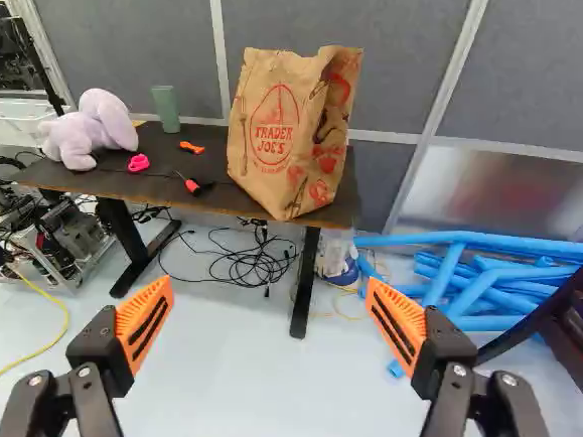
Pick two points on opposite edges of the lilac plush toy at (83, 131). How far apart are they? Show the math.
Physical size ≈ 31.0 cm
Edge pixels: (42, 149), (129, 112)
Size in pixels = √((129 - 42)² + (149 - 112)²) = 95 px
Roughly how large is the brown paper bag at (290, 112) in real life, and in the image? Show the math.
Physical size ≈ 34.7 cm
Edge pixels: (274, 218), (300, 55)
Size in pixels = √((300 - 274)² + (218 - 55)²) = 165 px
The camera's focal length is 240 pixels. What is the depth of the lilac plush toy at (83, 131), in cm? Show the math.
Distance from the camera = focal length × physical size / size in pixels = 240 × 31.0 / 95 = 78.3 cm
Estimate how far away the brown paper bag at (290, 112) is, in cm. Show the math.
Distance from the camera = focal length × physical size / size in pixels = 240 × 34.7 / 165 = 50.5 cm
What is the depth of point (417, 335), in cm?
12.1
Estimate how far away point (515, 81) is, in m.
0.839
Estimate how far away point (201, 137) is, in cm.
100.4
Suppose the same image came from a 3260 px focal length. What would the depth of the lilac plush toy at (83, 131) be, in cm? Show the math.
Distance from the camera = focal length × physical size / size in pixels = 3260 × 31.0 / 95 = 1063.8 cm
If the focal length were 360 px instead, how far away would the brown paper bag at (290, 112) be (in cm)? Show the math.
Distance from the camera = focal length × physical size / size in pixels = 360 × 34.7 / 165 = 75.7 cm
